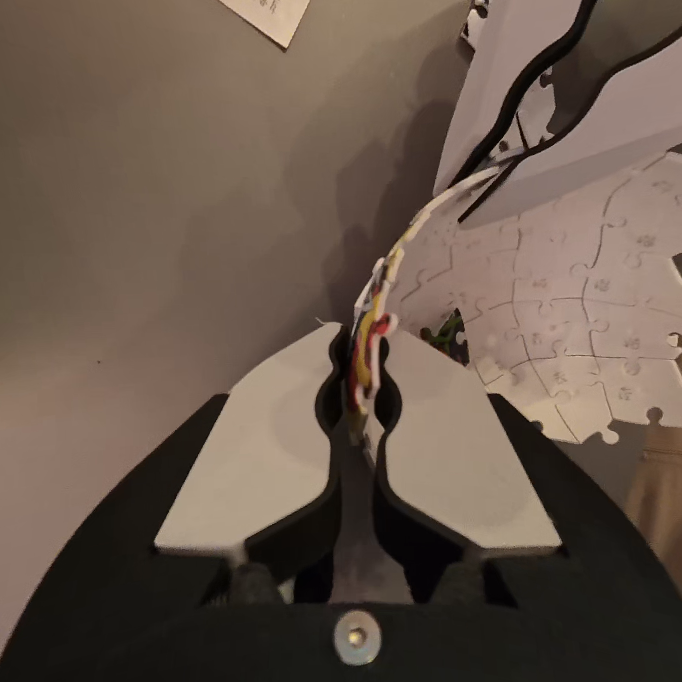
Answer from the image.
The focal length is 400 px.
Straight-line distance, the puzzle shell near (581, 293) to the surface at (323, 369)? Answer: About 4.6 inches
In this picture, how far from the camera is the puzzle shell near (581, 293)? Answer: About 6.2 inches
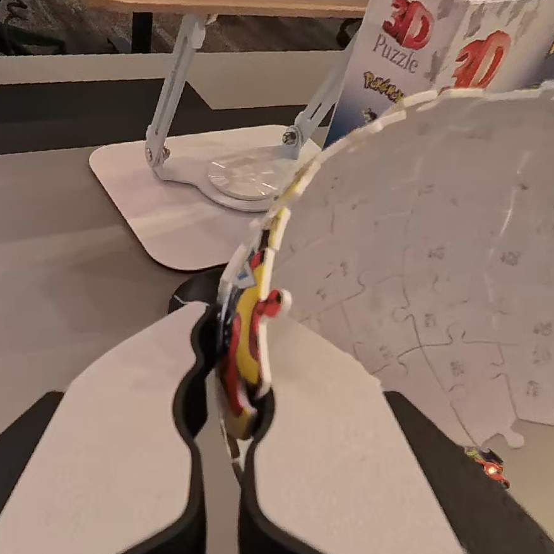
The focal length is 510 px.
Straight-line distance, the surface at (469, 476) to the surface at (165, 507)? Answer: About 1.8 inches
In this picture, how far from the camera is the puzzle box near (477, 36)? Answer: About 10.6 inches
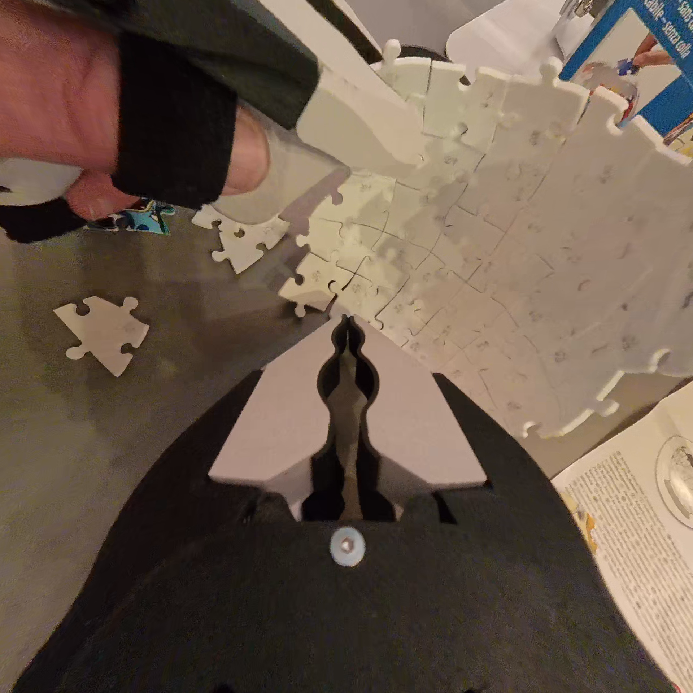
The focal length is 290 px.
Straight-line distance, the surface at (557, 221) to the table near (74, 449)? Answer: About 8.2 inches
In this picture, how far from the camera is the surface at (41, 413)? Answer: About 4.8 inches
